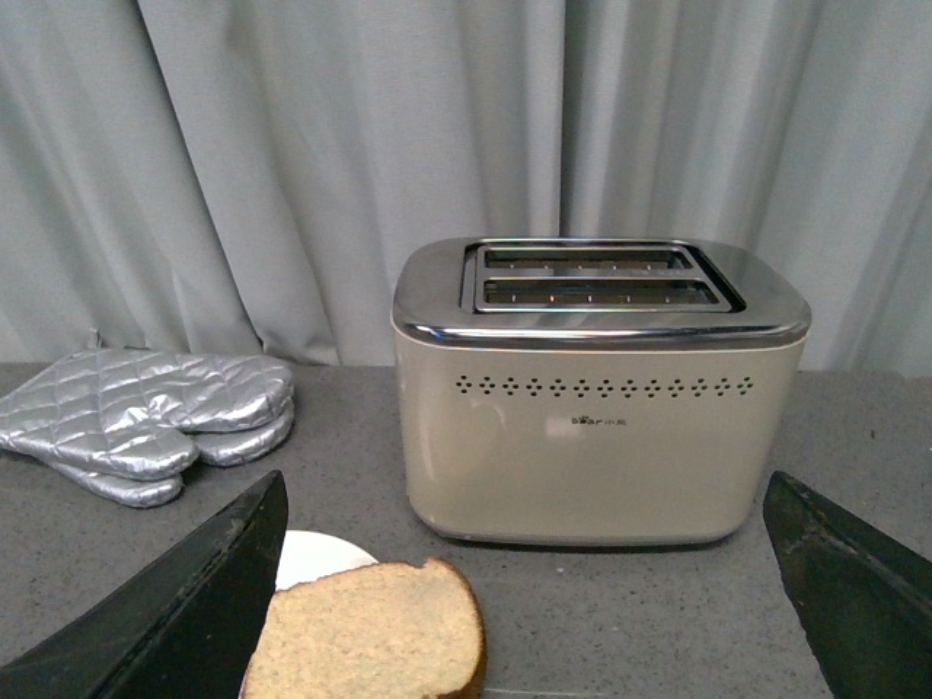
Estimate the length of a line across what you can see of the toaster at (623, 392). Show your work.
Physical size: about 23.5 cm
Opposite edges: (399, 392), (787, 392)
Apparent size = 787 - 399 = 388 px
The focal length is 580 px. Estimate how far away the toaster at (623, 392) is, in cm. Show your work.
Distance = focal length * physical size / apparent size = 580 * 23.5 / 388 = 35.1 cm
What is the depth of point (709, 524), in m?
0.396
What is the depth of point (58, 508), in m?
0.457
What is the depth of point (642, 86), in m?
0.511
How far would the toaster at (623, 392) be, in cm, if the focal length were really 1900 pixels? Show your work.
Distance = focal length * physical size / apparent size = 1900 * 23.5 / 388 = 115.1 cm
